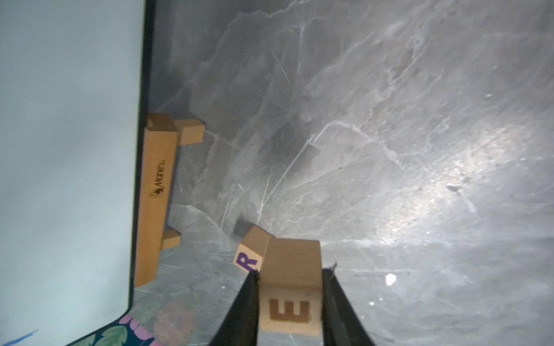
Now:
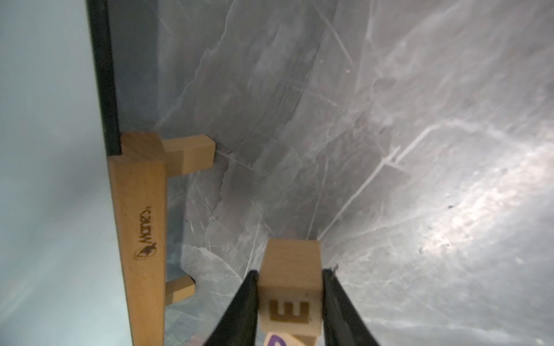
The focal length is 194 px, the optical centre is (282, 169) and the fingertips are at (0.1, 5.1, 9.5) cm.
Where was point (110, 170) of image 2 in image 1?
[141, 134]
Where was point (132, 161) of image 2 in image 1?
[159, 130]
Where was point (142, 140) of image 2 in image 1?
[161, 118]
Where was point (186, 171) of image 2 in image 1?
[183, 143]
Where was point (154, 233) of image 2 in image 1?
[164, 180]
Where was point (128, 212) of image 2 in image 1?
[151, 162]
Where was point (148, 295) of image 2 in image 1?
[153, 227]
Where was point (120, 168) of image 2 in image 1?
[151, 133]
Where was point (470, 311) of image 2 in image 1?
[352, 229]
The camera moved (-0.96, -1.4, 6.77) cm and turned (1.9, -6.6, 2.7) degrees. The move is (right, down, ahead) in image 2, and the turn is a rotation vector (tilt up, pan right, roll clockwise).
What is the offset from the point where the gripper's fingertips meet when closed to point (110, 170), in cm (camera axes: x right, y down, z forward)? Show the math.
In image 1: (141, 134)
Lens distortion: small
With the camera's turn undone = (141, 134) rotated by (-1.9, 6.6, -2.7) degrees = (172, 149)
Parallax in x = 172 − 110 = 62 px
Pixels from centre = 172 − 282 = -110 px
Depth = (focal length × move right − pixels from centre × move ahead) ÷ parallax = (194 × (-0.96) − (-110) × 6.77) ÷ 62 = (-186.24 − (-744.7)) ÷ 62 = 558.46 ÷ 62 = 9.0 cm
Right of the camera = (x − centre x) × depth ÷ focal length = (110 − 282) × 9.0 ÷ 194 = -8.0 cm
Down from the camera = (y − centre y) × depth ÷ focal length = (170 − 169) × 9.0 ÷ 194 = 0.0 cm
From the fingertips = (right, down, depth) − fingertips = (-8.0, 0.0, 9.0) − (0.1, 5.1, 9.5) = (-8.1, -5.1, -0.5) cm
Between the fingers? no
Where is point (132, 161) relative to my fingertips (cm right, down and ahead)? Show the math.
In image 1: (159, 130)
Lens distortion: small
With the camera's turn undone = (159, 130) rotated by (-1.9, 6.6, -2.7) degrees = (187, 144)
Parallax in x = 187 − 132 = 55 px
Pixels from centre = 187 − 282 = -95 px
Depth = (focal length × move right − pixels from centre × move ahead) ÷ parallax = (194 × (-0.96) − (-95) × 6.77) ÷ 55 = (-186.24 − (-643.15)) ÷ 55 = 456.91 ÷ 55 = 8.3 cm
Right of the camera = (x − centre x) × depth ÷ focal length = (132 − 282) × 8.3 ÷ 194 = -6.4 cm
Down from the camera = (y − centre y) × depth ÷ focal length = (161 − 169) × 8.3 ÷ 194 = -0.3 cm
From the fingertips = (right, down, depth) − fingertips = (-6.4, -0.3, 8.3) − (0.1, 5.1, 9.5) = (-6.5, -5.4, -1.2) cm
Between the fingers? no
